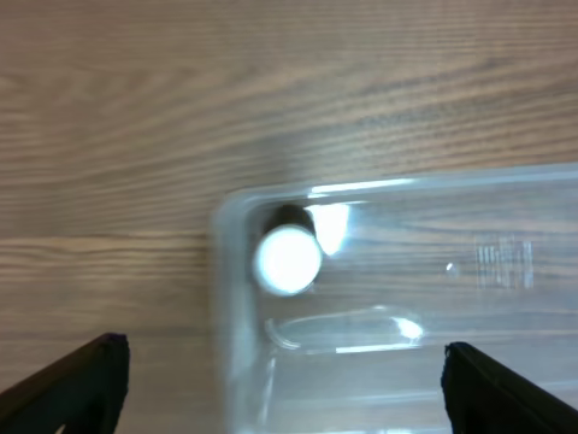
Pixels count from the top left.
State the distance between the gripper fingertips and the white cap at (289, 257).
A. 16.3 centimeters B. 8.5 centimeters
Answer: B. 8.5 centimeters
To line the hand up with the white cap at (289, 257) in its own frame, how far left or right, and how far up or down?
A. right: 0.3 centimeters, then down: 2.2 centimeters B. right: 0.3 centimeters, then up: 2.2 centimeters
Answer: A. right: 0.3 centimeters, then down: 2.2 centimeters
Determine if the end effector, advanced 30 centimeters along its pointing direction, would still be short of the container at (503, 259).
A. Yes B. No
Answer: B. No
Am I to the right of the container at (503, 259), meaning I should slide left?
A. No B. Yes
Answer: A. No
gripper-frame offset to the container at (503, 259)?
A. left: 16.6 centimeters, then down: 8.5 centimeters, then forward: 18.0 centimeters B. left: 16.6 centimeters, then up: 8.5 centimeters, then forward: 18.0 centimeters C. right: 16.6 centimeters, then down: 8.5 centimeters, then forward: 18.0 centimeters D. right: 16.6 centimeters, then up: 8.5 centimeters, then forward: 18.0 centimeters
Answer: C. right: 16.6 centimeters, then down: 8.5 centimeters, then forward: 18.0 centimeters
